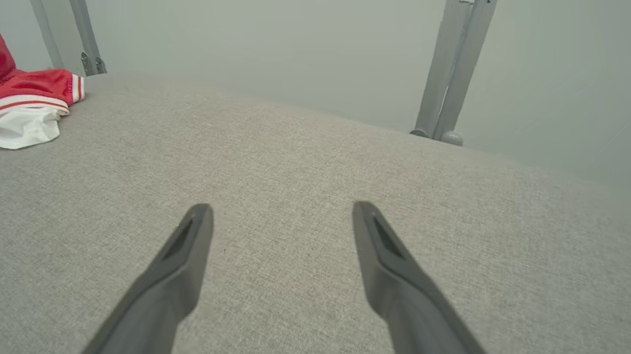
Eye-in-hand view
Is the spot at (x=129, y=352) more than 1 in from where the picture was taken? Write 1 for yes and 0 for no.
1
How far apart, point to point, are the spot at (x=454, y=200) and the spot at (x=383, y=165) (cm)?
7 cm.
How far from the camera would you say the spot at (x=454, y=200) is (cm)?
30 cm.
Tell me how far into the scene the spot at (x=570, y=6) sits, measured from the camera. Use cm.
52 cm.
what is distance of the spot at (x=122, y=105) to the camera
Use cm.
41 cm.
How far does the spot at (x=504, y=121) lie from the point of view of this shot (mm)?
629 mm.
